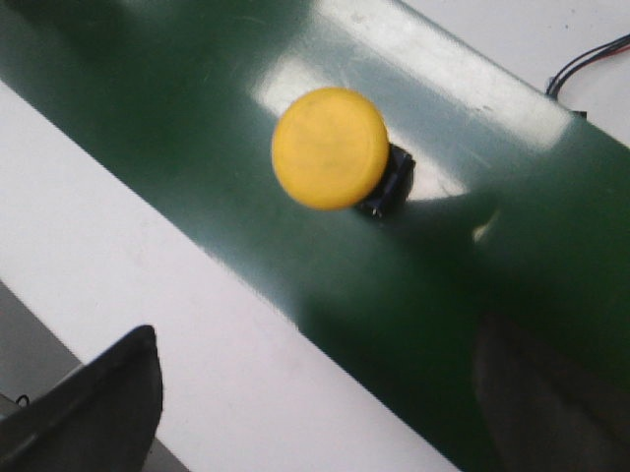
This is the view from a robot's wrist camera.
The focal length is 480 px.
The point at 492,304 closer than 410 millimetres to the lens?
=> Yes.
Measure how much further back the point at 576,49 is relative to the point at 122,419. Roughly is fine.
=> 167 millimetres.
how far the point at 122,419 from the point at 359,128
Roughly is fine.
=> 92 millimetres.
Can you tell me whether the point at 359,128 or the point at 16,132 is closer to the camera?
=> The point at 359,128.
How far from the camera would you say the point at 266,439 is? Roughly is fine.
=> 312 millimetres.
